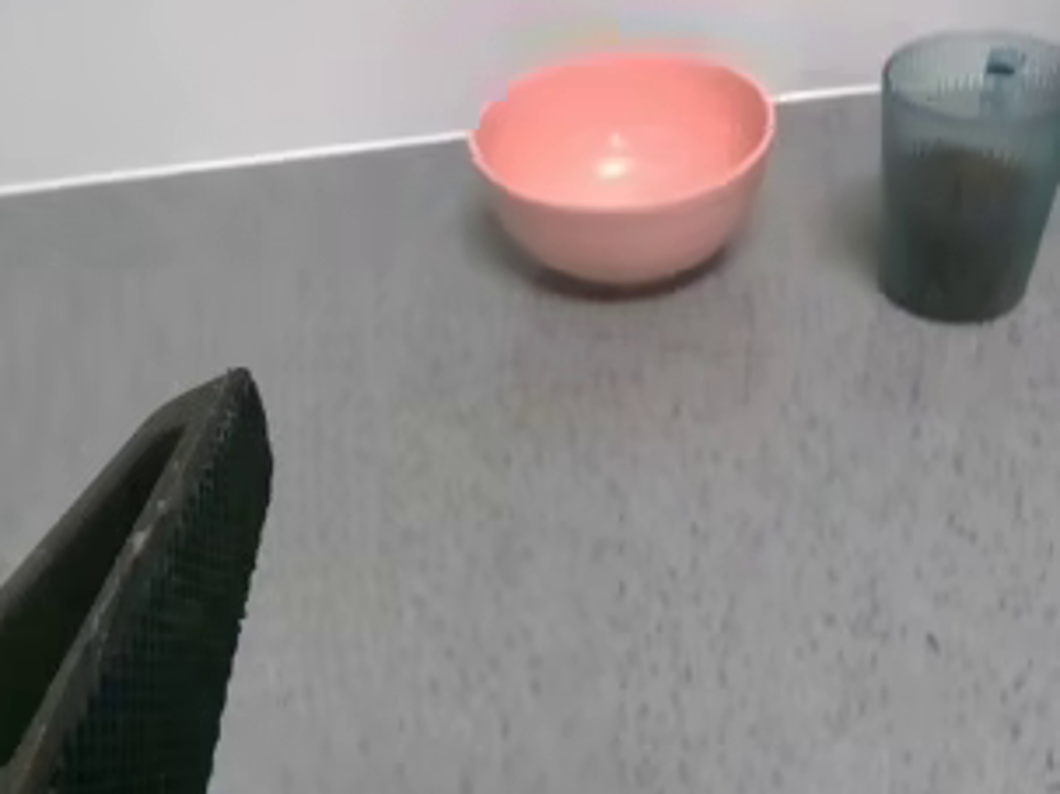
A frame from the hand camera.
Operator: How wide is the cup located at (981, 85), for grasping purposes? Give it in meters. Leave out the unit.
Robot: 0.072
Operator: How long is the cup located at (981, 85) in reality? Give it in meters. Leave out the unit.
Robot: 0.132
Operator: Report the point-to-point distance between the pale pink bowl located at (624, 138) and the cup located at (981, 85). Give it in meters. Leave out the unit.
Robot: 0.189
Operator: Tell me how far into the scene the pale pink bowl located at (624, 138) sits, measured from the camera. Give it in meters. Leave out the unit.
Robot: 0.616
